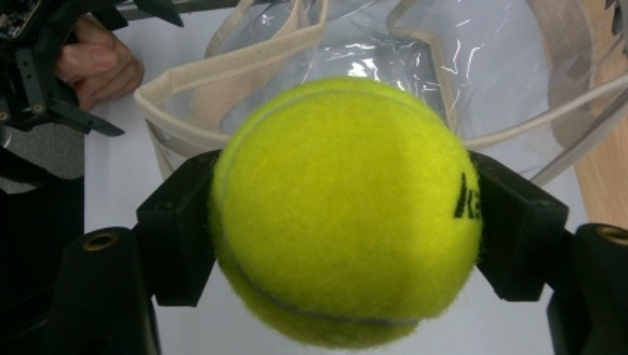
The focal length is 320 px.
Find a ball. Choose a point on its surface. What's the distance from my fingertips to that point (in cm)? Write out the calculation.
Where the fingertips would meet: at (338, 196), depth ≈ 11.2 cm
Ball: at (344, 212), depth ≈ 6.8 cm
Ahead = object depth - fingertip depth = 6.8 - 11.2 = -4.4 cm
Right of the fingertips ≈ -0.2 cm
Down from the fingertips ≈ 0.1 cm
Total distance = √(ahead² + right² + down²) = √((-4.4)² + (-0.2)² + 0.1²) = 4.4 cm
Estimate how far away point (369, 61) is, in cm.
34.3
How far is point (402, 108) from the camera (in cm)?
7.9
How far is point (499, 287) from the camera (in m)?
0.079
